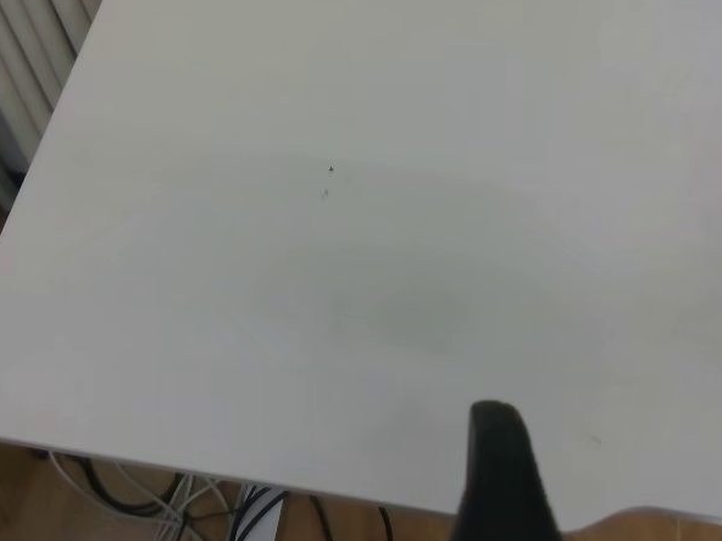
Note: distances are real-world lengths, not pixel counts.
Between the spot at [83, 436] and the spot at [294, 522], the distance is 117.0 cm.
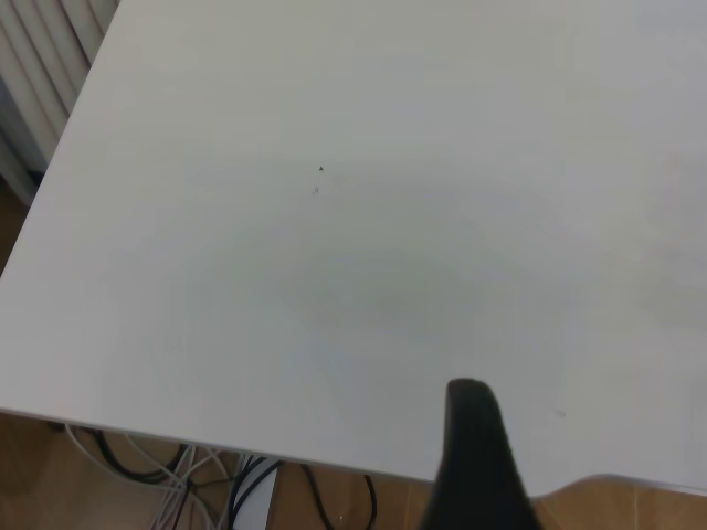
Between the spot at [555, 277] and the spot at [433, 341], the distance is 11.2 cm.
